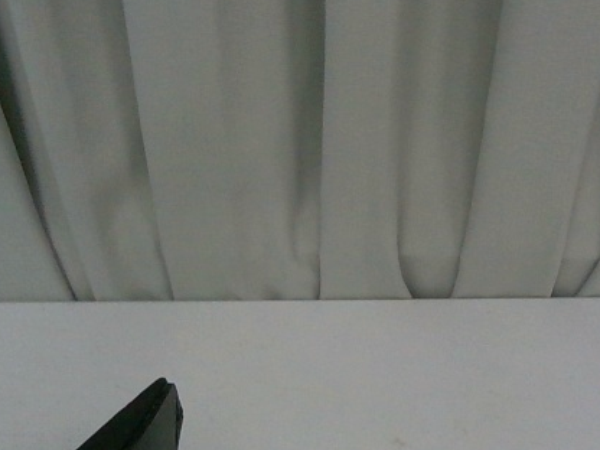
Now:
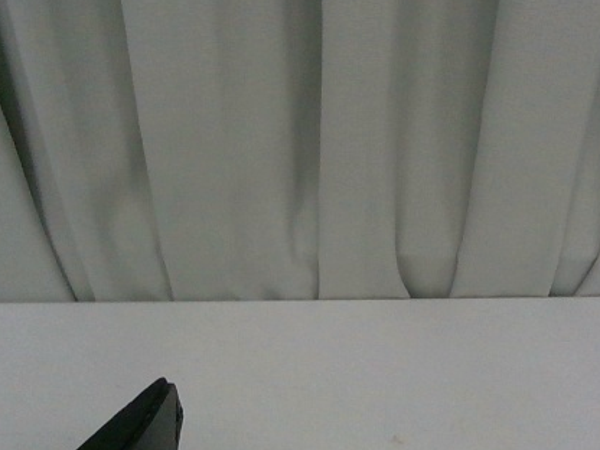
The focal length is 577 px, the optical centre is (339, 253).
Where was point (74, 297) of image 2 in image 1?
[73, 297]
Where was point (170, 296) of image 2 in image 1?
[171, 295]
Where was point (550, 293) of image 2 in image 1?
[552, 294]
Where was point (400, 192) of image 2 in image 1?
[402, 192]
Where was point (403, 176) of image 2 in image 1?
[405, 176]
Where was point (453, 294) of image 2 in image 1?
[455, 295]
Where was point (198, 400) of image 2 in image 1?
[198, 400]
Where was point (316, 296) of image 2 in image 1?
[318, 296]
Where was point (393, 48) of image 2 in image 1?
[396, 47]
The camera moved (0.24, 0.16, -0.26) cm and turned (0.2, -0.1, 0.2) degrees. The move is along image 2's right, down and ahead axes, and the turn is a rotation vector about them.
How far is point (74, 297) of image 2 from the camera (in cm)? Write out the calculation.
In image 1: (73, 297)
Lens distortion: small
With the camera's turn undone = (73, 297) rotated by (-0.2, 0.1, -0.2) degrees = (74, 300)
Disparity in y = 300 - 297 = 3 px, too small to triangulate
Depth by eye ≈ 56.3 cm
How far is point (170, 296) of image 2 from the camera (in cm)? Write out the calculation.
In image 1: (171, 295)
Lens distortion: small
With the camera's turn undone = (171, 295) rotated by (-0.2, 0.1, -0.2) degrees = (172, 298)
Disparity in x = 172 - 170 = 2 px, too small to triangulate
Depth by eye ≈ 55.7 cm
